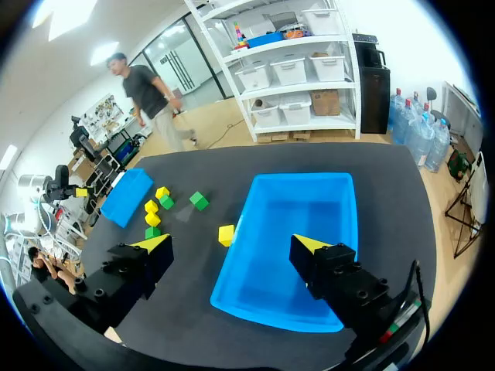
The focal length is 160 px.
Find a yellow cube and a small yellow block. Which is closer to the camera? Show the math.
Yellow cube: at (150, 206), depth ≈ 43.7 cm
Small yellow block: at (226, 232), depth ≈ 28.5 cm
Compare the depths: 28.5 < 43.7
Closer: small yellow block
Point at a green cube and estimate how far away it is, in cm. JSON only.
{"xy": [198, 200], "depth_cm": 37.5}
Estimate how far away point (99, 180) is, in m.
2.564
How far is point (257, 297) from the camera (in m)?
0.209
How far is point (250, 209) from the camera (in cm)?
26.1
